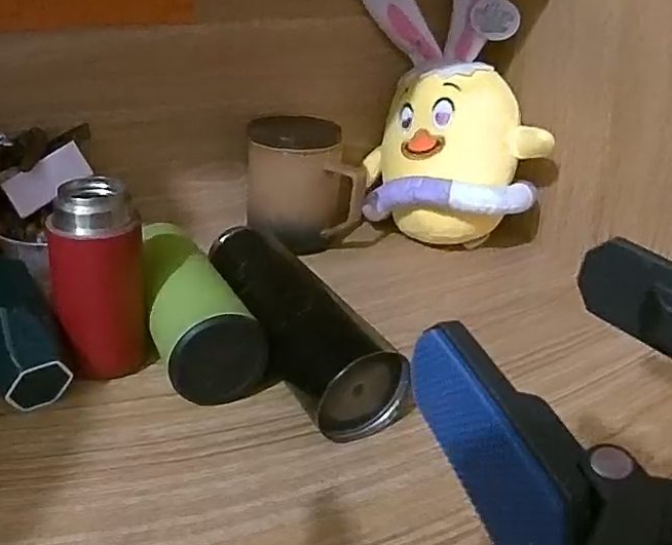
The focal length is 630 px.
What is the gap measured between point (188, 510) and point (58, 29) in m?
0.418

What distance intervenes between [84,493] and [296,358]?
14.4cm

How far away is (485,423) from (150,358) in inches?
14.25

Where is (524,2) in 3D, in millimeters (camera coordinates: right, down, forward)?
(208, -259, 588)

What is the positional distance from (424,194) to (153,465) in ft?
1.114

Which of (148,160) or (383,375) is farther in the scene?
(148,160)

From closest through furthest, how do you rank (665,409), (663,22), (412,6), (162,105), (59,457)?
(59,457) → (665,409) → (663,22) → (162,105) → (412,6)

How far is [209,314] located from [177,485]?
10.3 cm

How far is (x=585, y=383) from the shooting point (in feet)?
1.427

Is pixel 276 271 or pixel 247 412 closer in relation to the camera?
pixel 247 412

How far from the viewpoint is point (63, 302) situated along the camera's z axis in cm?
37.1

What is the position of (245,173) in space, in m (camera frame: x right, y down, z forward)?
(-0.092, -0.101, 0.634)

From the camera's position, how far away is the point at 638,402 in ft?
1.355

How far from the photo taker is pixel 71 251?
353 millimetres

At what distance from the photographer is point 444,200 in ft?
1.822

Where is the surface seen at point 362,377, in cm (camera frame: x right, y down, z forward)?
(1.7, 6.0, 36.5)

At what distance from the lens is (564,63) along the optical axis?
56.4 centimetres

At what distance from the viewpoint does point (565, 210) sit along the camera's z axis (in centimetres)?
60.5

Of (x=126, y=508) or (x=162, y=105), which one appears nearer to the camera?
(x=126, y=508)

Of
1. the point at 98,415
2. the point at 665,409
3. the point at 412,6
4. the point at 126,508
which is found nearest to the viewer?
the point at 126,508

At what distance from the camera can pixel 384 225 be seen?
26.74 inches

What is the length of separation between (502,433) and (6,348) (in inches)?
12.87

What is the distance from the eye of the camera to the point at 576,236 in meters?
0.597
